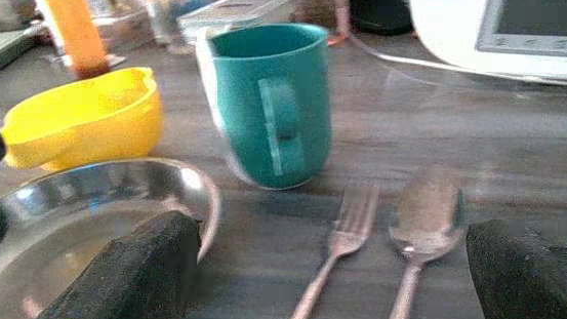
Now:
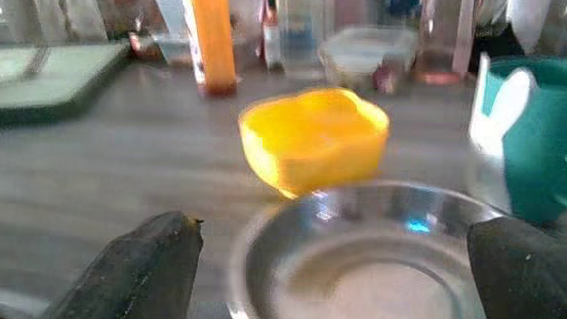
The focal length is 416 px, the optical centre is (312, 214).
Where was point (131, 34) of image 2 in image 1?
[33, 19]
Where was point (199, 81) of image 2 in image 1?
[67, 64]
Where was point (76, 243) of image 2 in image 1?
out of view
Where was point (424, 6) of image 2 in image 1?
out of view
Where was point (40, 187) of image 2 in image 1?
out of view
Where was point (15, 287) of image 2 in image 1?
out of view
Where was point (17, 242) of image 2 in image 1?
out of view
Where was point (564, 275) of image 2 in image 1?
on the gripper
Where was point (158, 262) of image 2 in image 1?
on the gripper
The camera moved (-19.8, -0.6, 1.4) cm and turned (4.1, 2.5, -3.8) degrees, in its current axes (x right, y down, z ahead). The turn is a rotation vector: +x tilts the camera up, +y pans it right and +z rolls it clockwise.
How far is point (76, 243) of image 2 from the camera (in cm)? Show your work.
In image 1: out of view, so can't triangulate
Estimated depth: about 27.8 cm
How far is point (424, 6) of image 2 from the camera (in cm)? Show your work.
In image 1: out of view, so can't triangulate
Estimated depth: about 57.0 cm
